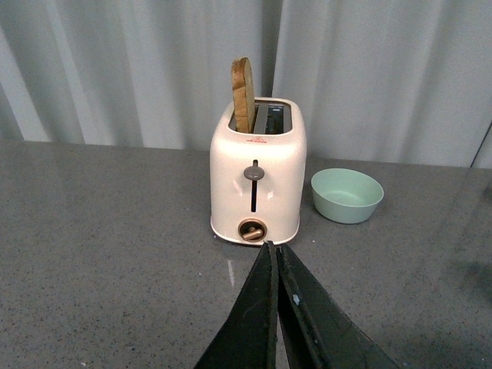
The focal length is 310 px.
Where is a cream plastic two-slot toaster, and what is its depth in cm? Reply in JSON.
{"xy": [257, 167], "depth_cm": 35.6}
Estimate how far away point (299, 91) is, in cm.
63.3
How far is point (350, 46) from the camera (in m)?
0.58
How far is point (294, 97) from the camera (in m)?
0.64
